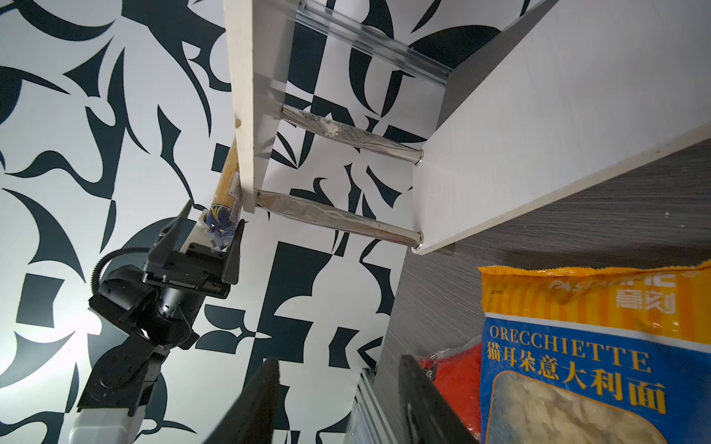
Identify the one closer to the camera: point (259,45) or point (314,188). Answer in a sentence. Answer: Comparing point (259,45) with point (314,188), the nearer to the camera is point (259,45).
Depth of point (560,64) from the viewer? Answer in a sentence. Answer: Point (560,64) appears at a camera distance of 0.247 m.
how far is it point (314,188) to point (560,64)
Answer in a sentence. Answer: The distance separating point (314,188) and point (560,64) is roughly 0.450 m.
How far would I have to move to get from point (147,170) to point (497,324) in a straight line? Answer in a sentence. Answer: The vector from point (147,170) to point (497,324) has a length of 0.644 m.
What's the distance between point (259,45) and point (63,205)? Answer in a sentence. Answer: In the real scene, point (259,45) and point (63,205) are separated by 0.586 m, point to point.
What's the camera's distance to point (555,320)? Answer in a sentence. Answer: The camera's distance to point (555,320) comes out to 0.214 m.
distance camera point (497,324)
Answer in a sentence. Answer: By my estimate, point (497,324) is 0.262 m from the camera.
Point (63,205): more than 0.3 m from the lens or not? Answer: yes
